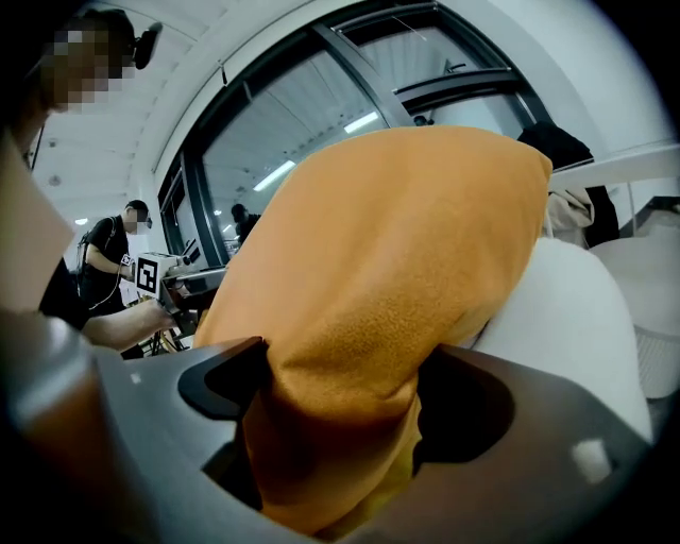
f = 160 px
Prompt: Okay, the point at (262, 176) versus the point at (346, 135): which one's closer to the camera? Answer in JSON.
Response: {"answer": "point at (346, 135)"}

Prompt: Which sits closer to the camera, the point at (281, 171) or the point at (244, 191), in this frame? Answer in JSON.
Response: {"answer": "point at (281, 171)"}

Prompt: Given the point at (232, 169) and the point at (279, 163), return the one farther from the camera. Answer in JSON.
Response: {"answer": "point at (279, 163)"}

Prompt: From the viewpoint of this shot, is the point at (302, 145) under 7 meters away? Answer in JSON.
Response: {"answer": true}

